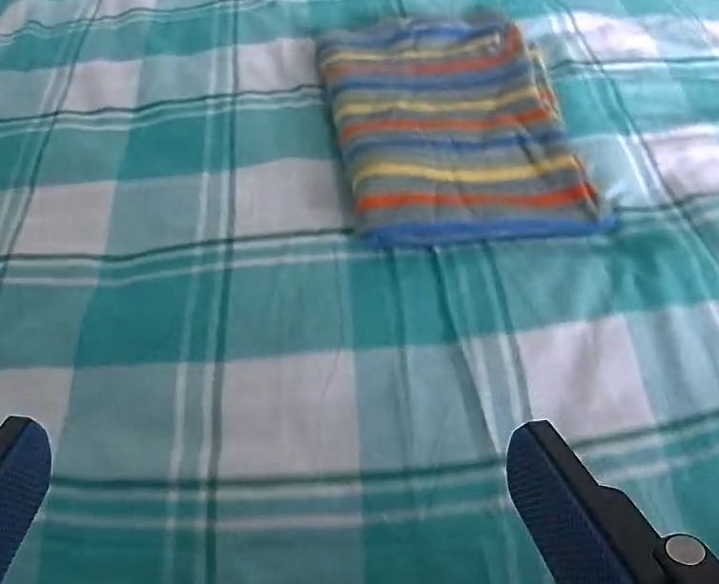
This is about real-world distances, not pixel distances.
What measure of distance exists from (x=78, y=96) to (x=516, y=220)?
418 mm

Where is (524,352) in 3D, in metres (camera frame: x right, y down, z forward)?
(0.100, 0.036, 0.343)

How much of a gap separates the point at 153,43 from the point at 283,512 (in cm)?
48.8

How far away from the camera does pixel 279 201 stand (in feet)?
1.377

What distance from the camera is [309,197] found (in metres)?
0.422

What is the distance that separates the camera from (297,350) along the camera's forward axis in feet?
1.140

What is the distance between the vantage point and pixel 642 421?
314 millimetres

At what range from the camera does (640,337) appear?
13.65 inches

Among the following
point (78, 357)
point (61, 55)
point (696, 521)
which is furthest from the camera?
point (61, 55)

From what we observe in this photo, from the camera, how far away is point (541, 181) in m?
0.424

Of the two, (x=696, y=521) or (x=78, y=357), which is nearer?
(x=696, y=521)

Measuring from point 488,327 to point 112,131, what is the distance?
0.356 metres

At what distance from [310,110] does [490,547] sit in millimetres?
365

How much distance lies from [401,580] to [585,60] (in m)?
0.479

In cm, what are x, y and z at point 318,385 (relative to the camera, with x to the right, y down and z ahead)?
(-2.3, 5.4, 33.4)

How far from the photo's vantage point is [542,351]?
1.124 feet

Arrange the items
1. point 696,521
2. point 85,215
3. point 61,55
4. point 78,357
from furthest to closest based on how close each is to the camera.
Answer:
point 61,55 > point 85,215 > point 78,357 > point 696,521

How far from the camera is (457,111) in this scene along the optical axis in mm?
476

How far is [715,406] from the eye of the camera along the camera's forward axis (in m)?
0.316

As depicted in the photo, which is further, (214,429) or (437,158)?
(437,158)

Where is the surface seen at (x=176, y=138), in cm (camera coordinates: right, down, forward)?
(-15.2, -12.9, 46.3)

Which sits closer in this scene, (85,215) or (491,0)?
(85,215)

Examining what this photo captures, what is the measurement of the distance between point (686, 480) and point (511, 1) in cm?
50.4
